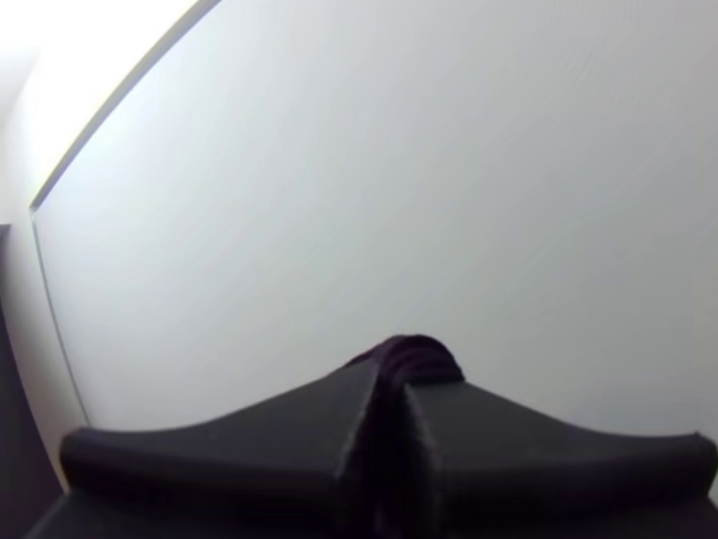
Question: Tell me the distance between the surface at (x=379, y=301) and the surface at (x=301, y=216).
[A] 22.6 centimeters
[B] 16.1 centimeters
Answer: B

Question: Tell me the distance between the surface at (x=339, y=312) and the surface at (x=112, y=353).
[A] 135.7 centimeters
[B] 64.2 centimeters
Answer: B

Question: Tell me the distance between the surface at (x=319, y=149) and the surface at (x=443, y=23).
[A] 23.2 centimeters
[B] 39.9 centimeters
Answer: A

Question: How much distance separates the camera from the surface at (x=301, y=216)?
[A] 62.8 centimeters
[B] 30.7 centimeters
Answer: A

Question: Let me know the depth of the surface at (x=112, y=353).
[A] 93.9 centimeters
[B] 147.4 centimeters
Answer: A

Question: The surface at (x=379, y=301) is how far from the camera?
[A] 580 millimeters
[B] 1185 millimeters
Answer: A

